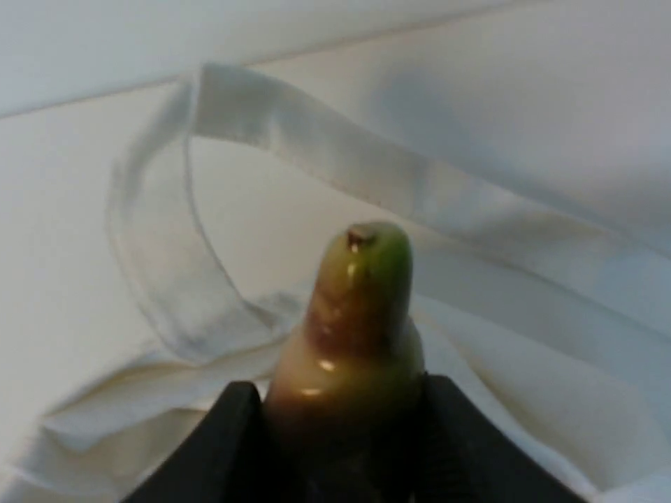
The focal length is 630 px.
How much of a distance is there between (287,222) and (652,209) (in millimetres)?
149

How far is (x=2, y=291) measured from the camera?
0.28 meters

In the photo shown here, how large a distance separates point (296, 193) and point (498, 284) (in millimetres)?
104

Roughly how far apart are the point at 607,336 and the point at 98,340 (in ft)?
0.67

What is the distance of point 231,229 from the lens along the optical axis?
0.969 feet

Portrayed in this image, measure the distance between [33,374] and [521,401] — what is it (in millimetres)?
199

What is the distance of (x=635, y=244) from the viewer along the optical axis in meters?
0.25

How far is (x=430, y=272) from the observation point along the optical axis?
0.25m

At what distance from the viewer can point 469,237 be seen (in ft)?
0.83

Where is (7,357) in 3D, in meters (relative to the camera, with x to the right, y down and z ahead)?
(-0.142, 0.046, 0.269)

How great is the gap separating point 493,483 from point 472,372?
0.492 feet

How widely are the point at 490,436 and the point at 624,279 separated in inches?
6.77

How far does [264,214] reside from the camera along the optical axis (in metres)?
0.30

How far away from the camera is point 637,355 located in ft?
0.79

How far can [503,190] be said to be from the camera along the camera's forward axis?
0.26 m

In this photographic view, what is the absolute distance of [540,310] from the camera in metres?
0.24

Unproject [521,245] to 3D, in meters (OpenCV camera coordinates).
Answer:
(0.070, -0.002, 0.245)

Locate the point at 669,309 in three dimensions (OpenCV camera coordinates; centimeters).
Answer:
(12.3, 2.1, 24.1)
